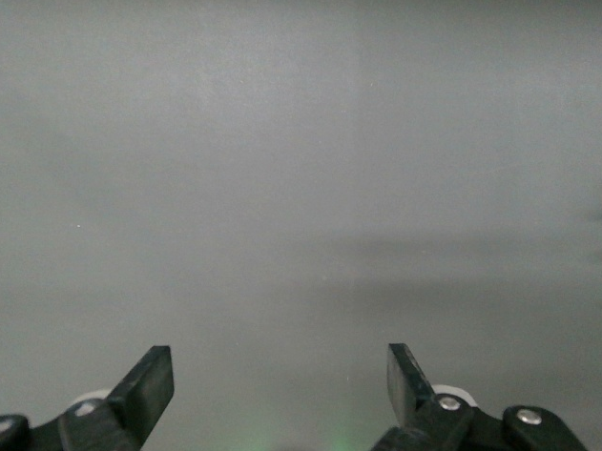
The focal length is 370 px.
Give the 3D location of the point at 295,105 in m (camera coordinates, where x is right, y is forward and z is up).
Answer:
(-0.008, 0.525, 0.170)

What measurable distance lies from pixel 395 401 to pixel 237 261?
1.510 feet

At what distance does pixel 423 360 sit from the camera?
0.60 meters

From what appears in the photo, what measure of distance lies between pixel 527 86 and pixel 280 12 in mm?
355

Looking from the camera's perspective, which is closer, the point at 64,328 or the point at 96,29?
the point at 96,29

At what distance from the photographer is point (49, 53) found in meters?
0.52

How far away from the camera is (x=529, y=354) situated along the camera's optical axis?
23.13 inches

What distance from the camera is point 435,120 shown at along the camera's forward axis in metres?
0.52

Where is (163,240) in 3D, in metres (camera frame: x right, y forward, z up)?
(-0.213, 0.573, -0.024)

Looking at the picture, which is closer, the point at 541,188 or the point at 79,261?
the point at 541,188

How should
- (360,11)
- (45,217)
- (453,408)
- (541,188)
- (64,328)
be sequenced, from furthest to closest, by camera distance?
(64,328), (45,217), (541,188), (360,11), (453,408)

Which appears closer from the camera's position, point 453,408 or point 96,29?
point 453,408

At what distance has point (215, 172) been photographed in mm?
548

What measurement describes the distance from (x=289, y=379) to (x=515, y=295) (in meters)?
0.39

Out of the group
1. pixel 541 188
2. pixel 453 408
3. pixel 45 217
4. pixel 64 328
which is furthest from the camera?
pixel 64 328

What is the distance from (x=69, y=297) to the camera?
23.56 inches

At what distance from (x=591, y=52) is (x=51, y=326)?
2.981 feet

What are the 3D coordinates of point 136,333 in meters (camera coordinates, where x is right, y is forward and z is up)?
(-0.270, 0.607, -0.178)

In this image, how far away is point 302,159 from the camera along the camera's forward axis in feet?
1.77

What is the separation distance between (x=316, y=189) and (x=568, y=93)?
37.4 centimetres

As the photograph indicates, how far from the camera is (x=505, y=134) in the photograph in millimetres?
522

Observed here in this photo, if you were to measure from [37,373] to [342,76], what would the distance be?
69.5 cm

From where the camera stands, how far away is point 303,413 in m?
0.62
